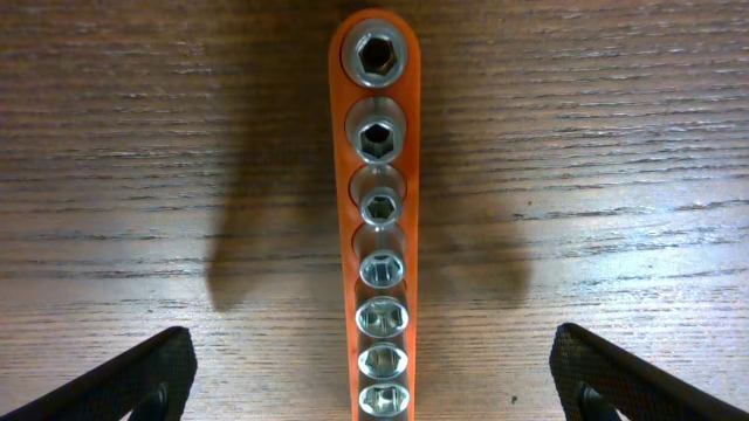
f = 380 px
Query: In the wrist camera image, what side-to-side and up-down translation aligns the tool tip with the orange socket rail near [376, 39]?
[A] right by 0cm, then down by 7cm
[B] right by 0cm, then up by 7cm
Result: B
